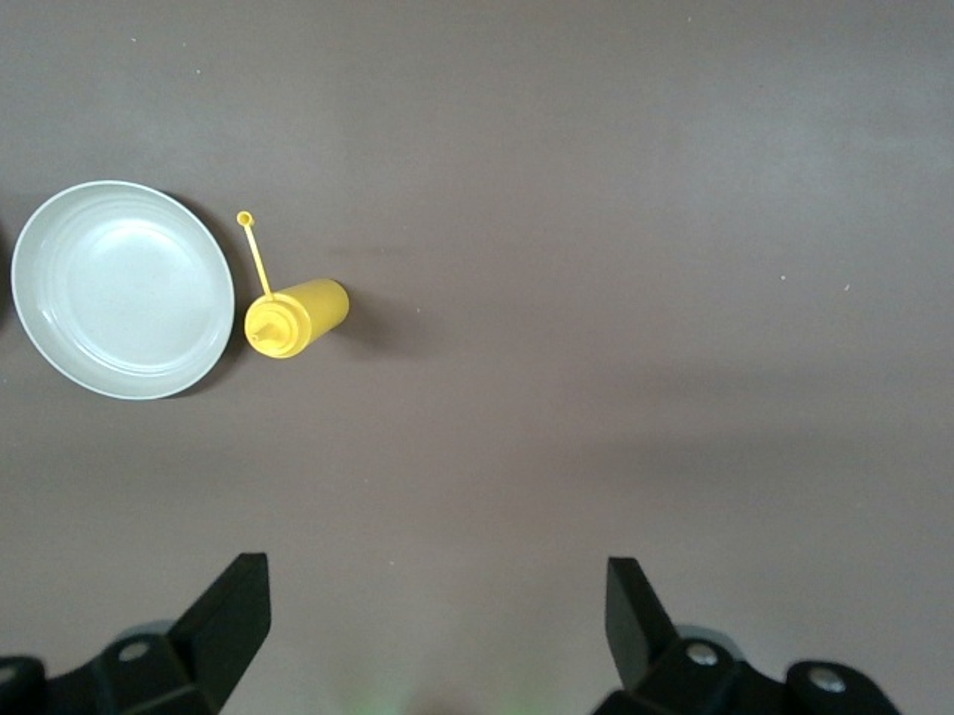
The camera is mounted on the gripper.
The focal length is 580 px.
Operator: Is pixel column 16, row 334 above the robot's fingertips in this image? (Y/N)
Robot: Y
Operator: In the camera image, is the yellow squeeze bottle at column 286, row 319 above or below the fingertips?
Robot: above
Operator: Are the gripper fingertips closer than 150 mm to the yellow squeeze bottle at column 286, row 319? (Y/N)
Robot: N
